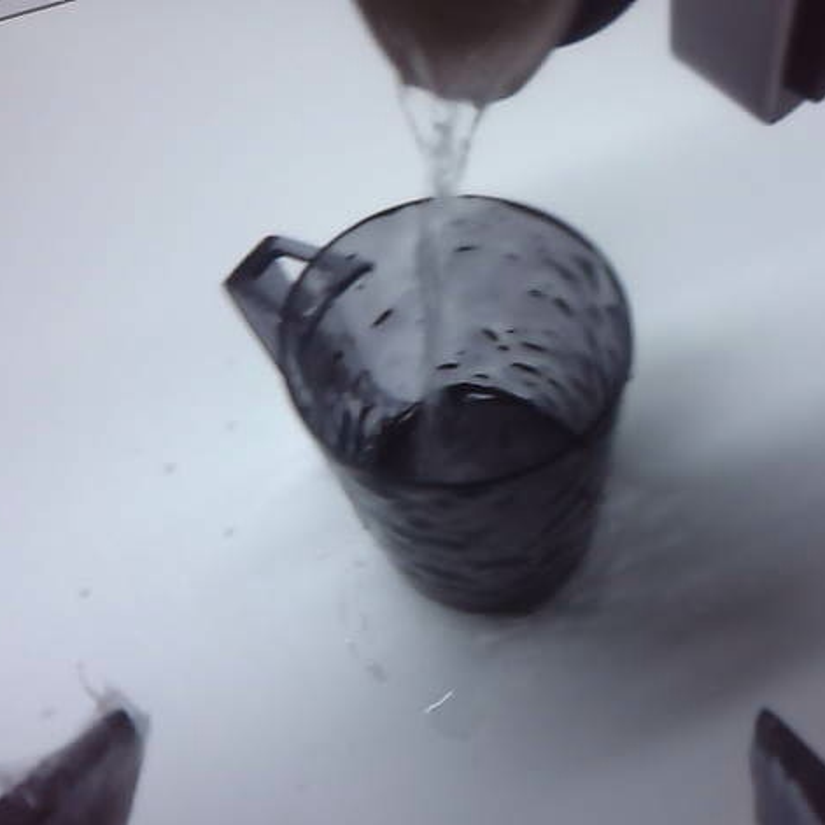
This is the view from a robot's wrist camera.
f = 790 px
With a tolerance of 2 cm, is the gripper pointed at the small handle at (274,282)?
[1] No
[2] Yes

[1] No

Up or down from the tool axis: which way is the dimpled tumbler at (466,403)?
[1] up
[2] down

[2] down

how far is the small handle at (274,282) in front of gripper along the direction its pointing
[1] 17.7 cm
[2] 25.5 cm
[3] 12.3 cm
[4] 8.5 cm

[3] 12.3 cm

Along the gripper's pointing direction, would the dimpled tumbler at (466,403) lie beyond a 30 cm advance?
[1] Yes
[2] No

[2] No

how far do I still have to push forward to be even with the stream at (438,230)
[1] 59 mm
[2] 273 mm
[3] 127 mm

[3] 127 mm

